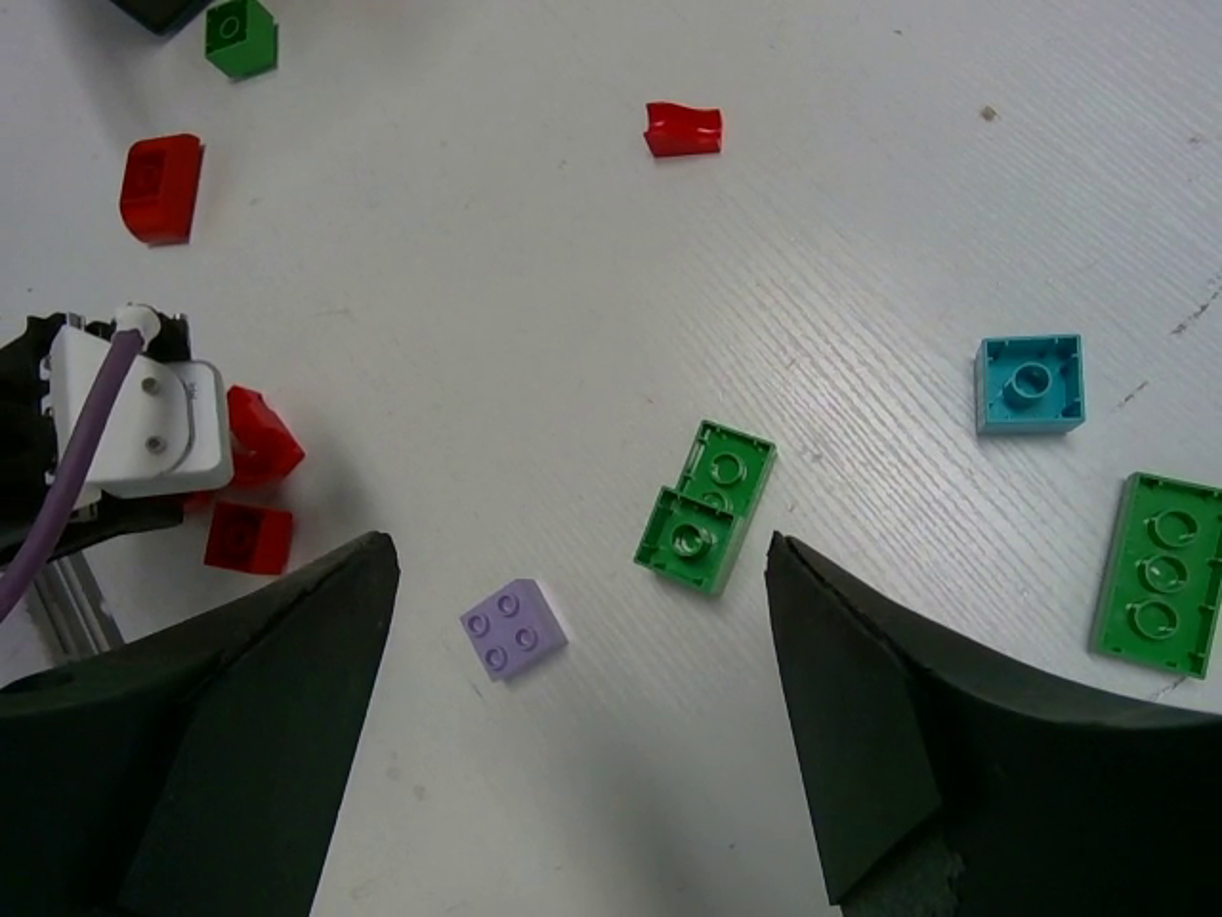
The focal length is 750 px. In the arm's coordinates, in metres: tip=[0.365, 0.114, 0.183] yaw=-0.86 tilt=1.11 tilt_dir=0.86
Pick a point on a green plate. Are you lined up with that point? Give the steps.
Green plate: at (1158, 574)
Spot straight below the gripper: (702, 587)
Offset right in the image ≈ 0.156 m
Offset up in the image ≈ 0.003 m
Image right, in the arm's axes = (cos(yaw), sin(yaw)) = (cos(-0.86), sin(-0.86)) = (0.652, -0.758)
Image up, in the arm's axes = (-sin(yaw), cos(yaw)) = (0.758, 0.652)
Move = offset right · image right + offset up · image up = 0.156 · (0.652, -0.758) + 0.003 · (0.758, 0.652) = (0.104, -0.116) m
Goal = tip + move = (0.365, 0.114) + (0.104, -0.116) = (0.469, -0.002) m
Length of the move = √(0.104² + (-0.116)²) = 0.156 m
Lined up (within 0.02 m)? 0.156 ≥ 0.02, so no
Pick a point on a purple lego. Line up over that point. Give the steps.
Purple lego: at (514, 629)
Spot straight below the gripper: (702, 587)
Offset right in the image ≈ -0.080 m
Offset up in the image ≈ -0.016 m
Image right, in the arm's axes = (cos(yaw), sin(yaw)) = (cos(-0.86), sin(-0.86)) = (0.652, -0.758)
Image up, in the arm's axes = (-sin(yaw), cos(yaw)) = (0.758, 0.652)
Move = offset right · image right + offset up · image up = -0.080 · (0.652, -0.758) + (-0.016) · (0.758, 0.652) = (-0.064, 0.050) m
Goal = tip + move = (0.365, 0.114) + (-0.064, 0.050) = (0.301, 0.164) m
Length of the move = √((-0.064)² + 0.050²) = 0.081 m
Lined up before the move (within 0.02 m)? 0.081 ≥ 0.02, so no
